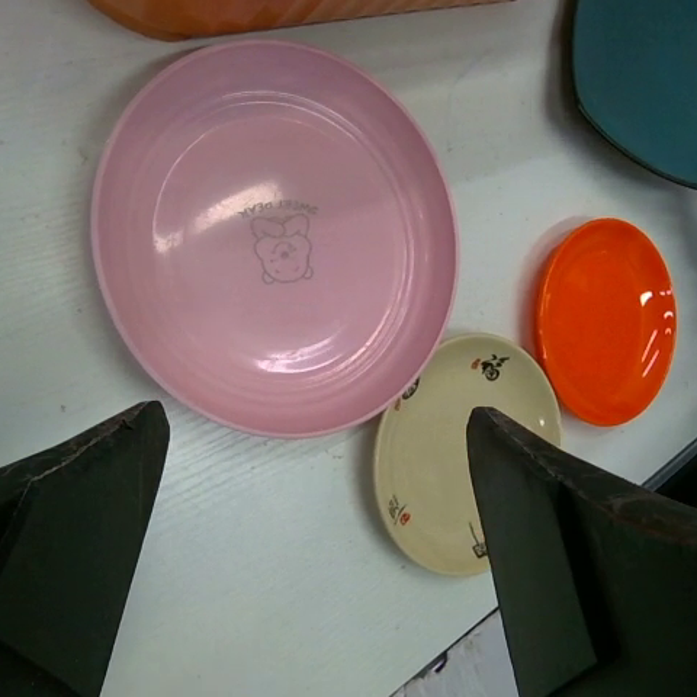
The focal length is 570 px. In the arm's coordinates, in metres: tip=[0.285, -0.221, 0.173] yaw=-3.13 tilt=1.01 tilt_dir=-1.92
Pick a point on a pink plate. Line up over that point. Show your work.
Pink plate: at (273, 221)
Where the gripper would land: (186, 398)
Gap right in the picture ≈ 0.050 m
Gap up in the picture ≈ 0.093 m
Picture right, in the arm's axes = (cos(yaw), sin(yaw)) = (cos(-3.13), sin(-3.13)) = (-1.000, -0.012)
Picture up, in the arm's axes = (-sin(yaw), cos(yaw)) = (0.012, -1.000)
Move = gap right * picture right + gap up * picture up = 0.050 * (-1.000, -0.012) + 0.093 * (0.012, -1.000) = (-0.049, -0.094) m
Goal = tip + move = (0.285, -0.221) + (-0.049, -0.094) = (0.236, -0.315) m
Distance to move = sqrt((-0.049)^2 + (-0.094)^2) = 0.106 m
Lined up before moving (within 0.02 m)? 0.106 >= 0.02, so no
